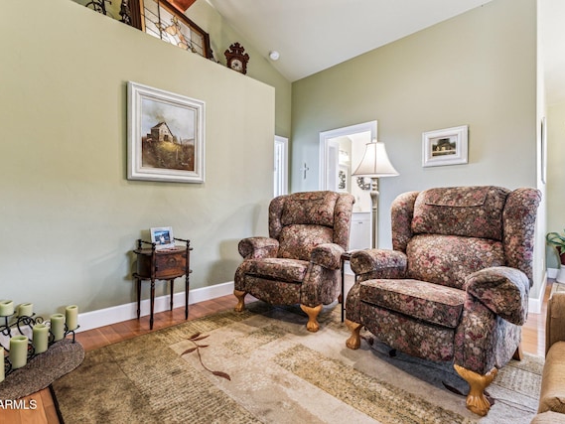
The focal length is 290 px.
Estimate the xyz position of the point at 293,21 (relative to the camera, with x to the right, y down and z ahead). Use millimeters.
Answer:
(136, -2365, 3646)

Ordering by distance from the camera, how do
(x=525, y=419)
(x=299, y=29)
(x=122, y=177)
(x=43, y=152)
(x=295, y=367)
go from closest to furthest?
(x=525, y=419) → (x=295, y=367) → (x=43, y=152) → (x=122, y=177) → (x=299, y=29)

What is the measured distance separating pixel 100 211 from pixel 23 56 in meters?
1.20

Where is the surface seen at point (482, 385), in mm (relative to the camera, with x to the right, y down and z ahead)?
(961, 836, 1413)

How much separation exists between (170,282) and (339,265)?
1609mm

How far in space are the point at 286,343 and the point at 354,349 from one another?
0.48 metres

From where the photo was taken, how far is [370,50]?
3.84m

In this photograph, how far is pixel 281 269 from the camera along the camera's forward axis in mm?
2434

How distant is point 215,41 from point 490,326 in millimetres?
4024

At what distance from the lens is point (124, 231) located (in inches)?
101

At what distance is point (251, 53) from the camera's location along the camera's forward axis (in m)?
4.20

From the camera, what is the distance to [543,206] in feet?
11.5

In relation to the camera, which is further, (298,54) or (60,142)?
(298,54)

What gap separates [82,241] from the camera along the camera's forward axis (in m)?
2.36

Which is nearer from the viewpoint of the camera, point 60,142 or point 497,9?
point 60,142

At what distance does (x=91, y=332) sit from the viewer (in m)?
2.31

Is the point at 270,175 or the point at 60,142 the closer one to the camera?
the point at 60,142

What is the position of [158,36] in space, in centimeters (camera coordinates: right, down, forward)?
(-124, -176, 295)

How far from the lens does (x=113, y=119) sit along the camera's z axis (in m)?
2.50

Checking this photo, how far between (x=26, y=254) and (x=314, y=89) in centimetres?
403

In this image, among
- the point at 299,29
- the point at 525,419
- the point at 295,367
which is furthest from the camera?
the point at 299,29

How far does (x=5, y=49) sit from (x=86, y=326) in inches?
81.9

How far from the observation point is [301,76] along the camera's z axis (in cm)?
469
